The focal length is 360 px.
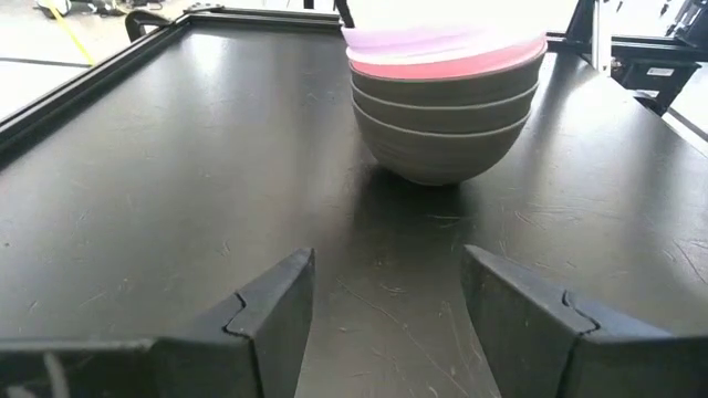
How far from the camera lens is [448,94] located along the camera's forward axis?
23.5cm

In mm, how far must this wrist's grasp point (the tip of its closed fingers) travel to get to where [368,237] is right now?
178

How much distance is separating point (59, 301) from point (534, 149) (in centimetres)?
44.7

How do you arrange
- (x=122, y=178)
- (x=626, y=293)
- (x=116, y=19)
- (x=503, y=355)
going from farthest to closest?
(x=116, y=19) > (x=122, y=178) > (x=626, y=293) > (x=503, y=355)

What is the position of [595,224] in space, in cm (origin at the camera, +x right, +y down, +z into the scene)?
(21.0, 2.0, 31.1)

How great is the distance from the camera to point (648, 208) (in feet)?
1.09

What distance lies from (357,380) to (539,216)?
0.711ft

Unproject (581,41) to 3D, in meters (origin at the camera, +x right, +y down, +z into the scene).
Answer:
(0.415, -0.298, 0.655)

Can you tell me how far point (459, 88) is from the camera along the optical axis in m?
0.23

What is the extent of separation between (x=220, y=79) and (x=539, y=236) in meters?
0.45

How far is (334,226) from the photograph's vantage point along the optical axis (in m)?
0.29

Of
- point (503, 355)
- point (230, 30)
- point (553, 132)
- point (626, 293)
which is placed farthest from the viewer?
point (230, 30)

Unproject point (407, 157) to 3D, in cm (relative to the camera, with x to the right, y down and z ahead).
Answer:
(3.9, -3.5, 27.7)

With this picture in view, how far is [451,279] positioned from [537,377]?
0.20 meters

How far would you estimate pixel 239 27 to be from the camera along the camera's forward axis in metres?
0.68

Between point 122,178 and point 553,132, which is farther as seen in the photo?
point 553,132

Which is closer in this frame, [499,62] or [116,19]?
[499,62]

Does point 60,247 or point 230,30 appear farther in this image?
point 230,30

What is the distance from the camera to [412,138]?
0.26 m

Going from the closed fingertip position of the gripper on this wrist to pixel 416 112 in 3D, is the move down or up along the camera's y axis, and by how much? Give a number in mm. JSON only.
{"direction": "up", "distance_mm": 82}

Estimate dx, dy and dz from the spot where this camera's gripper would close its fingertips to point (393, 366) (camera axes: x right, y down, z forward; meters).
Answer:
(0.011, 0.078, 0.101)

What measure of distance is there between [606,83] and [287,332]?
66.8 centimetres

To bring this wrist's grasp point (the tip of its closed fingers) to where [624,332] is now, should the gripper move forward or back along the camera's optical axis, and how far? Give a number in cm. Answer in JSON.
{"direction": "back", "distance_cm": 5.2}

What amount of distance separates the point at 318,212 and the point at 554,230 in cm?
20.2

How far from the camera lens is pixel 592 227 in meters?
0.31

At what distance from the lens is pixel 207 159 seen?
357 mm

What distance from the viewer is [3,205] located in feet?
0.97
